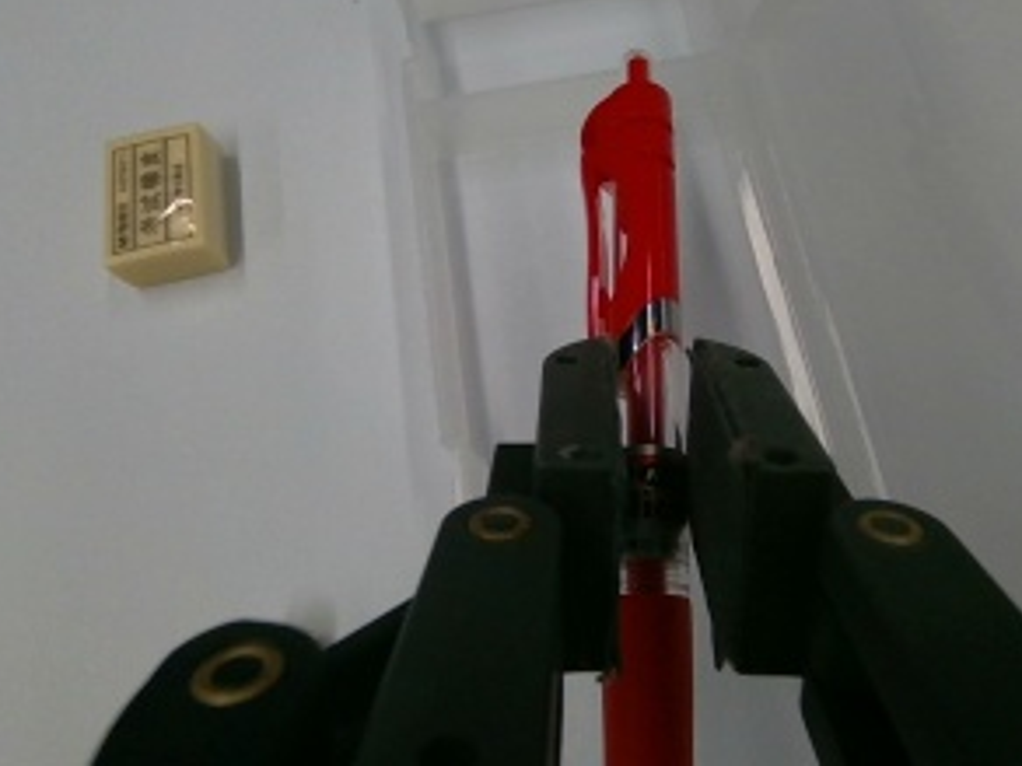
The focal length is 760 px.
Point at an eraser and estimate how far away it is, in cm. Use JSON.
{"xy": [162, 201], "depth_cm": 16.5}
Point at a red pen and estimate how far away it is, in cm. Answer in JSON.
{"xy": [631, 225], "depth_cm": 10.2}
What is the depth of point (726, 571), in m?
0.076
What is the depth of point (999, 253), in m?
0.163
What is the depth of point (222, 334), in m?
0.167
